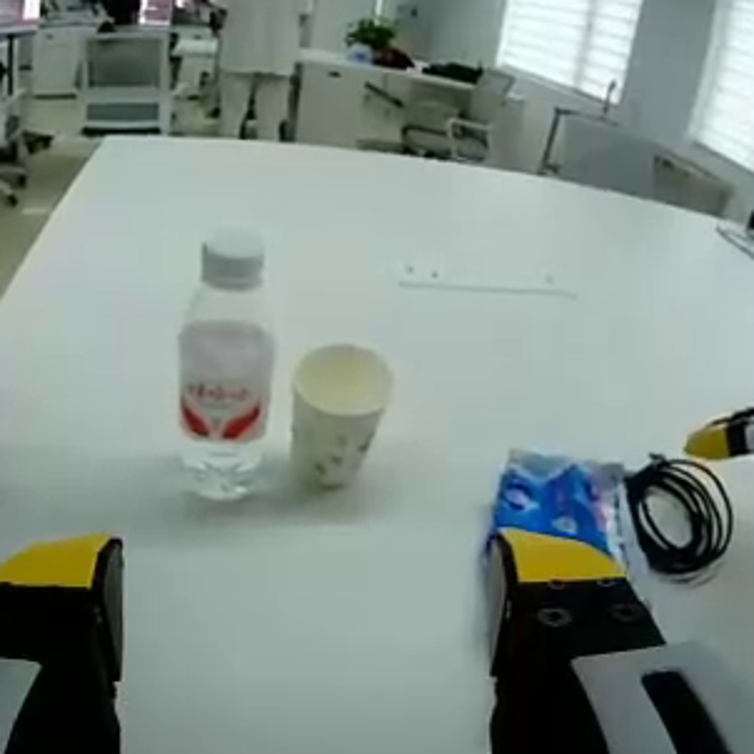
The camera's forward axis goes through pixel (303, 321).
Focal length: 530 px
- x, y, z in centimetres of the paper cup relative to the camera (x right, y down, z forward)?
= [2.3, 4.6, 34.0]
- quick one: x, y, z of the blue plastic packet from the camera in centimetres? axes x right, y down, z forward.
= [17.6, 13.2, 33.5]
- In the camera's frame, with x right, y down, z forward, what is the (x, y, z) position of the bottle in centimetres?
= [-4.0, 2.0, 27.4]
